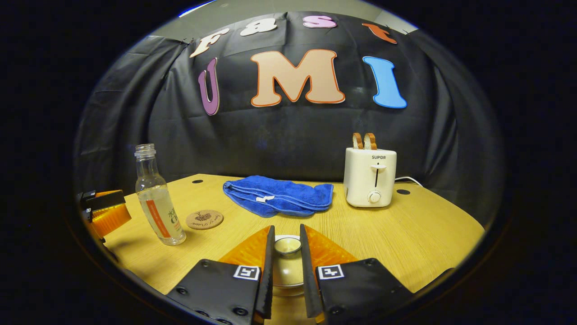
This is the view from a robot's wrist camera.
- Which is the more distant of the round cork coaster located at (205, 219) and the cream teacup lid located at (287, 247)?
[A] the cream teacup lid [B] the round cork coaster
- [B]
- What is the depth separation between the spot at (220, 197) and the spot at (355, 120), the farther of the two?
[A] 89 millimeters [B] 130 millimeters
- [A]
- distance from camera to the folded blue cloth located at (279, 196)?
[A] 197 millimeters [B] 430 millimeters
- [B]
